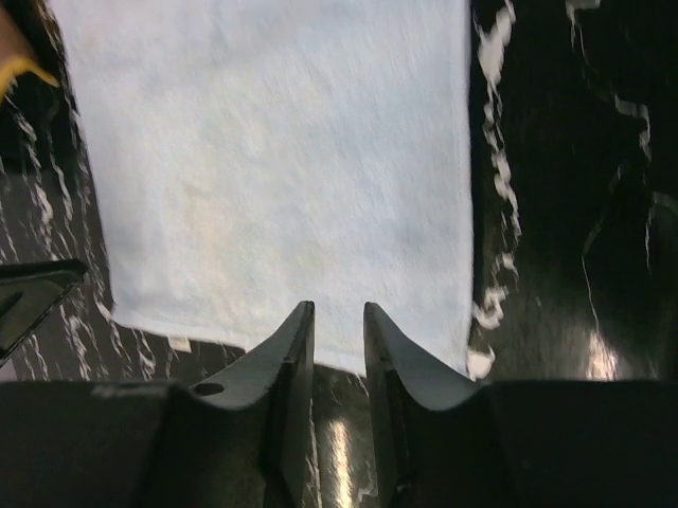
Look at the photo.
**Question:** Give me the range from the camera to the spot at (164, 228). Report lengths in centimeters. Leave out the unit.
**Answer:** 33.6

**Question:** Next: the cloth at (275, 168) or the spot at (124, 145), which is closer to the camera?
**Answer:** cloth at (275, 168)

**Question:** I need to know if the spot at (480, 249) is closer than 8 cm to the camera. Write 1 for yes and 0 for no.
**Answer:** 0

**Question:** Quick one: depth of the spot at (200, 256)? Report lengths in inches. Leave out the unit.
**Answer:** 12.8

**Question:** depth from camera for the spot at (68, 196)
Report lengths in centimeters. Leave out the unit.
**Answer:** 42.4

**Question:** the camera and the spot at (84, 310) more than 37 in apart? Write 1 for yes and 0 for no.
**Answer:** 0

